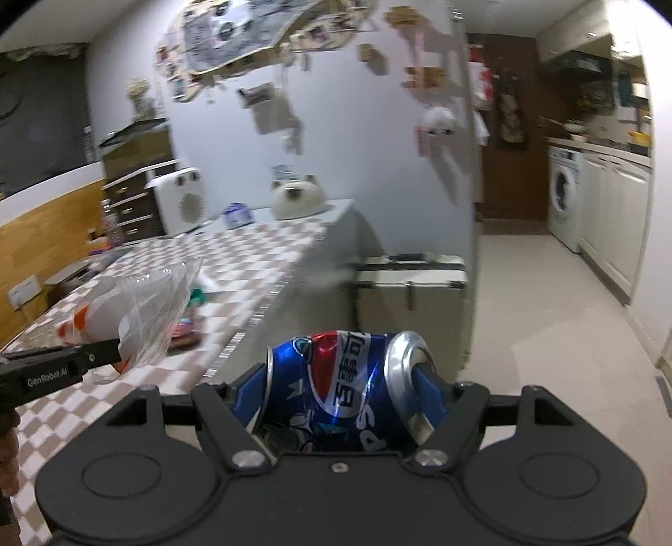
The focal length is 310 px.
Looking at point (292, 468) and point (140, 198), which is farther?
point (140, 198)

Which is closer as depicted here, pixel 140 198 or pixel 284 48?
pixel 284 48

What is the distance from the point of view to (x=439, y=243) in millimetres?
1009

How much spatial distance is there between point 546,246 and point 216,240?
243.7cm

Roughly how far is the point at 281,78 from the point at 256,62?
120mm

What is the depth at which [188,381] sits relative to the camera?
29.6cm

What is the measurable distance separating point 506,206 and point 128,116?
301.1 cm

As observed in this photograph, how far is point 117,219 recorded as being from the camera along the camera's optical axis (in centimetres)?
102.2

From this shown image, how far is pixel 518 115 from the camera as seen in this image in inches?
85.32

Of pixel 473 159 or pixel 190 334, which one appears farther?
pixel 473 159

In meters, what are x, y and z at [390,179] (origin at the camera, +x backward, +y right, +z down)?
(-0.949, 0.150, -0.363)

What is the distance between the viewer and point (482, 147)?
241.1cm

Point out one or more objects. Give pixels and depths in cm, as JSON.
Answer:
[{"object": "white case", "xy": [410, 290], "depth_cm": 87.6}, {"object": "crushed blue soda can", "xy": [345, 391], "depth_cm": 11.6}]

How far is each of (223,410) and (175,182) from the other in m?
1.040

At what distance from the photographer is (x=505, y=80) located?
2.036 meters

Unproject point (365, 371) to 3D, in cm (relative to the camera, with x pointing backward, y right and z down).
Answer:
(-11.9, 0.8, 3.1)

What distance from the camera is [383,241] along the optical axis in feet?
3.472

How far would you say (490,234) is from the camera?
249.7cm
